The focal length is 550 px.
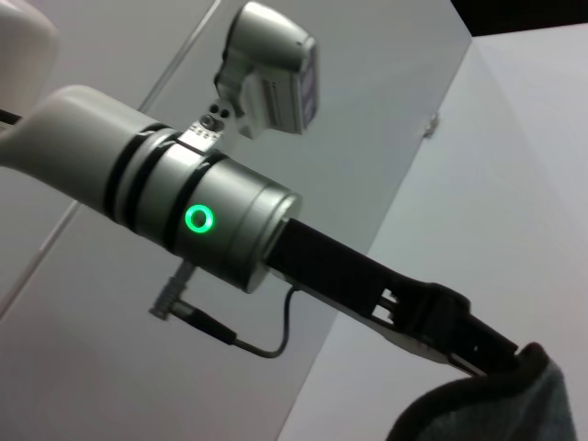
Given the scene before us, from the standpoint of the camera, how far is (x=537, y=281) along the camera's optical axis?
0.686m

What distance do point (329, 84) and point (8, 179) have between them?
0.432 m

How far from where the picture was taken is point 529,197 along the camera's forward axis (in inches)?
29.75

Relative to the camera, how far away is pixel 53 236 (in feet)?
1.873

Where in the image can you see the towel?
(496, 404)

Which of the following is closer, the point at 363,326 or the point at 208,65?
the point at 208,65

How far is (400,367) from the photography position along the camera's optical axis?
72.5 centimetres

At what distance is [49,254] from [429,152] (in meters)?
0.589

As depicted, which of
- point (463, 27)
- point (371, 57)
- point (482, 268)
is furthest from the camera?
point (463, 27)

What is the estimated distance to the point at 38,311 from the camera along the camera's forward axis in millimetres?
562

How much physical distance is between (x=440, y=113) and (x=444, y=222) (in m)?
0.224

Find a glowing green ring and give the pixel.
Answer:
(199, 220)

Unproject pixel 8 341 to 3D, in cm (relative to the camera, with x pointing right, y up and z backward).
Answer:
(-28.3, -11.6, -54.5)

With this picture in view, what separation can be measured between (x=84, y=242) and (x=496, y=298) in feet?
1.614

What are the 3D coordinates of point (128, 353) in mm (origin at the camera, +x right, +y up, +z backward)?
(-190, -145, -619)

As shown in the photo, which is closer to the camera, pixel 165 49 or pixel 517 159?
pixel 165 49

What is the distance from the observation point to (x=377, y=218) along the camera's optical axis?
866 mm

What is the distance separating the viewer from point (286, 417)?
0.772 m

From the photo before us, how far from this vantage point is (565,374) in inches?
24.05
